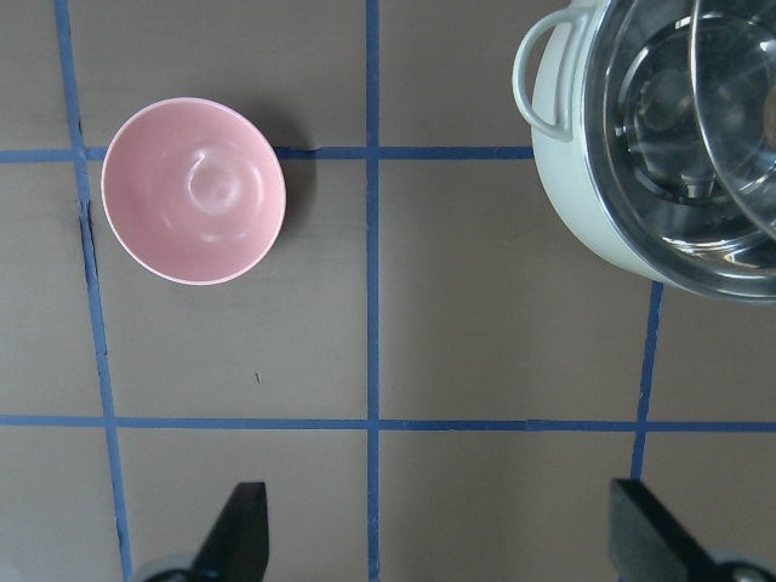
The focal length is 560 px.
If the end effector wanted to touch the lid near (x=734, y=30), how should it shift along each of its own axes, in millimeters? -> It's 224 millimeters right, 213 millimeters up and 246 millimeters forward.
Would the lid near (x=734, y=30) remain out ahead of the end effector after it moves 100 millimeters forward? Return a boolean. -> true
